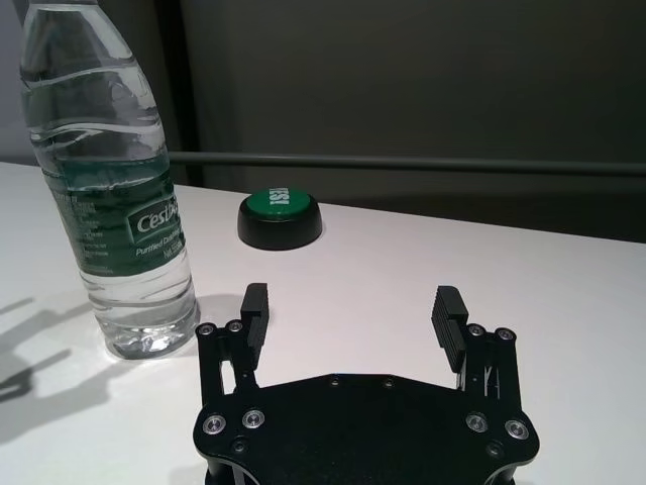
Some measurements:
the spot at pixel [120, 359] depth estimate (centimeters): 26.1
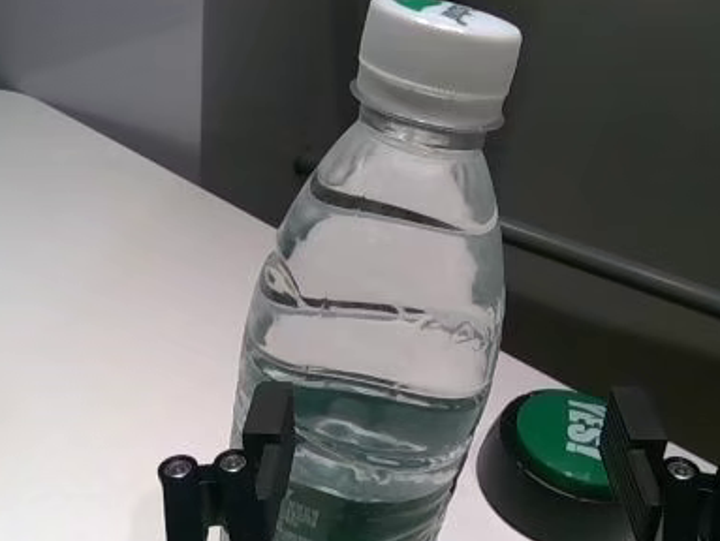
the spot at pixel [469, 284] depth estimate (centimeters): 15.3
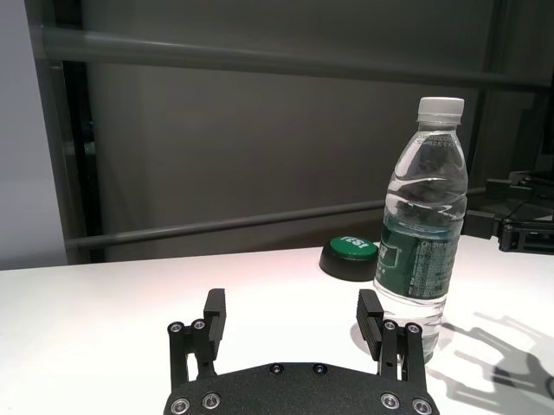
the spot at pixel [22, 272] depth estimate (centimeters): 43.6
